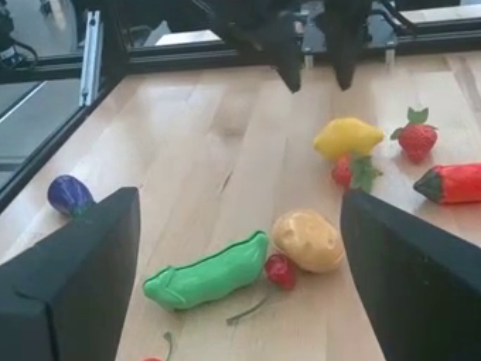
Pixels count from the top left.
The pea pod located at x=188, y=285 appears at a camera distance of 12 inches.
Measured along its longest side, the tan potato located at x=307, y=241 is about 2 inches.
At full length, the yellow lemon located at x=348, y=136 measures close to 2 inches.
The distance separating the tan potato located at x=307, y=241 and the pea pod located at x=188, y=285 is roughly 3 inches.
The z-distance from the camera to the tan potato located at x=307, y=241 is 12 inches.
